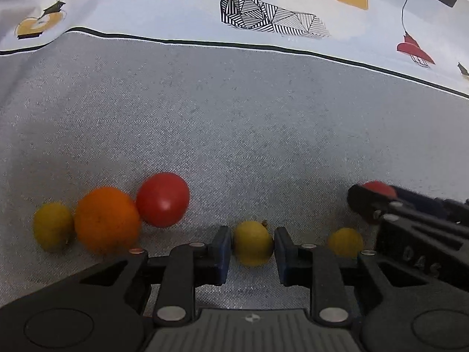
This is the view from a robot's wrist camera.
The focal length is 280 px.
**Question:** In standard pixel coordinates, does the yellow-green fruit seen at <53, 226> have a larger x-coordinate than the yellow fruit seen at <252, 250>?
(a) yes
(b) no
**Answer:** (b) no

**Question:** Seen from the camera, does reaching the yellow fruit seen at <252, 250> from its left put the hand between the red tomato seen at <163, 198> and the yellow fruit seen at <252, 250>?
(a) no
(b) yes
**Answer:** (b) yes

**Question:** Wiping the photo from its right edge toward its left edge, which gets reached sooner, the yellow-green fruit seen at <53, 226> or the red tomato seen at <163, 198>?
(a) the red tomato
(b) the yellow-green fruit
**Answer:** (a) the red tomato

